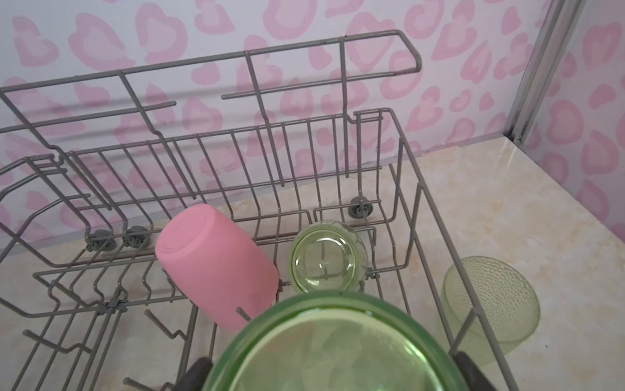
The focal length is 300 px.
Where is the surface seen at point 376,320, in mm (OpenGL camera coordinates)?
(18, -33, -84)

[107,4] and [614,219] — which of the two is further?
[614,219]

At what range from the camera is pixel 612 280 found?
0.346 m

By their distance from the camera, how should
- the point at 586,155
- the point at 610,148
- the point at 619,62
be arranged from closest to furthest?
the point at 619,62
the point at 610,148
the point at 586,155

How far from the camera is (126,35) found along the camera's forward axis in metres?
0.377

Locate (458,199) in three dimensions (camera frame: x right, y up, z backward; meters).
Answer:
(0.228, -0.006, -0.461)

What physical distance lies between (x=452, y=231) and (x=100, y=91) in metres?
0.505

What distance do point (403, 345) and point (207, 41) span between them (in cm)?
41.7

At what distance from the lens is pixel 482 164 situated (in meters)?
0.506

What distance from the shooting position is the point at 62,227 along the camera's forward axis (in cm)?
51.8

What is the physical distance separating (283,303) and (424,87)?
0.491 metres

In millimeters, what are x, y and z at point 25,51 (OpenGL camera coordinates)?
(-328, 154, -368)

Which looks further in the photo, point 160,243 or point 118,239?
point 118,239

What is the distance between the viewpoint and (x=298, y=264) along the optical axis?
0.837 ft

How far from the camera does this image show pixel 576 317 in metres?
0.323

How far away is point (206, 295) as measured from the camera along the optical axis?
27.4 centimetres

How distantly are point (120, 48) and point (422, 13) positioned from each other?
0.395m

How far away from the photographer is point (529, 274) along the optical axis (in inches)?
14.34

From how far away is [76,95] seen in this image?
0.405 metres

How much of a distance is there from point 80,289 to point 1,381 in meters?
0.110

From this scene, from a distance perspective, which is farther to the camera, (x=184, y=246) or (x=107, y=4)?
(x=107, y=4)

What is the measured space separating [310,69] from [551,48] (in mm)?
387

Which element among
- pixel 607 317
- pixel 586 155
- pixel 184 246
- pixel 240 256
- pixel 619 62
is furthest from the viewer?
pixel 586 155
